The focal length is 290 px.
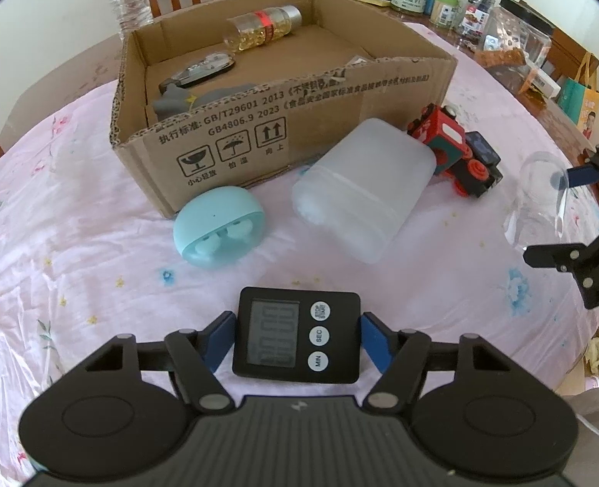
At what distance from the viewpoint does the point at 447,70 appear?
0.557ft

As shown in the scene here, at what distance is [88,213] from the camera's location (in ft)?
0.603

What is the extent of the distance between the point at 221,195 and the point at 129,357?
4.58 inches

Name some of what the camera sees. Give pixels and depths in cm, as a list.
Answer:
- teal earbud case (219, 226): 15.9 cm
- black digital timer (296, 337): 14.2 cm
- frosted container (364, 191): 15.1 cm
- open cardboard box (302, 118): 16.4 cm

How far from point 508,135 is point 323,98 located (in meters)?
0.239

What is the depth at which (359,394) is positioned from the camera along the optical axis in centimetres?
13.7

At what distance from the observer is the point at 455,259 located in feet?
0.578

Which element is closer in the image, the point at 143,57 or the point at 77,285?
the point at 77,285

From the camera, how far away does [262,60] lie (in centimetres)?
25.8

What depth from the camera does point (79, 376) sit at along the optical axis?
5.5 centimetres

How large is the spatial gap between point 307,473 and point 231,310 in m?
0.128

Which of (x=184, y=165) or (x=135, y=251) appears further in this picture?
(x=135, y=251)

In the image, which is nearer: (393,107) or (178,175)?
(178,175)

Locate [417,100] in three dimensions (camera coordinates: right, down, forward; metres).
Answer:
(0.092, -0.112, 0.190)

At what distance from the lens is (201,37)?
0.883 ft

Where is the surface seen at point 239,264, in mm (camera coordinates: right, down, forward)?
(-36, 13, 172)

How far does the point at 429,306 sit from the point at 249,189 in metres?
0.142

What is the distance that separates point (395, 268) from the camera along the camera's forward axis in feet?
0.566
